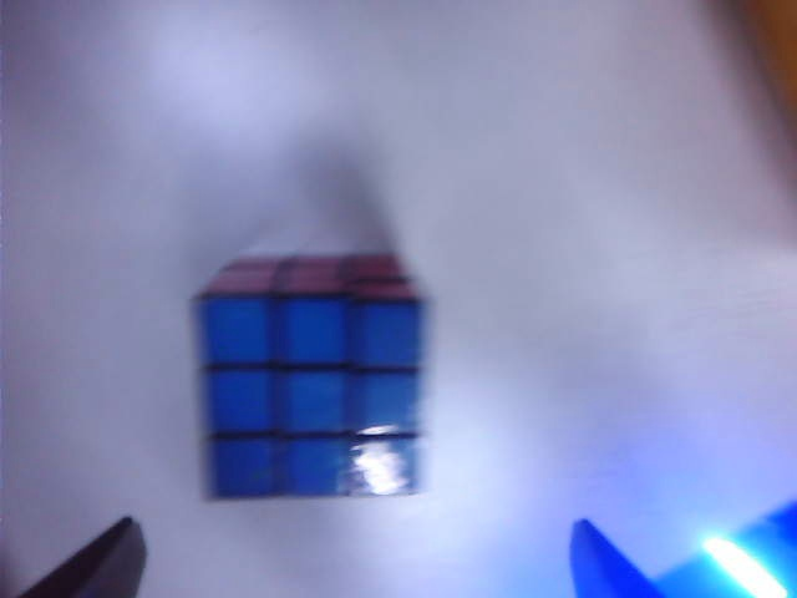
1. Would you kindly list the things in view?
A puzzle cube, two gripper tips, a pale surface and a blurry orange object at the edge.
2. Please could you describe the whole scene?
A puzzle cube with a blue face and a reddish face sits on a whitish surface, seen from above with some blur. Two pointed gripper tips come in from the bottom edge, and a bright blue glow lights the lower right. Part of a blurry orange object shows in the top right corner.
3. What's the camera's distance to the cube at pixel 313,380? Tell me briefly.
The distance between the lens and the cube at pixel 313,380 is 149 millimetres.
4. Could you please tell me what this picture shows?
It shows a slightly blurry puzzle cube on a pale surface, with the tips of a gripper at the bottom edge.
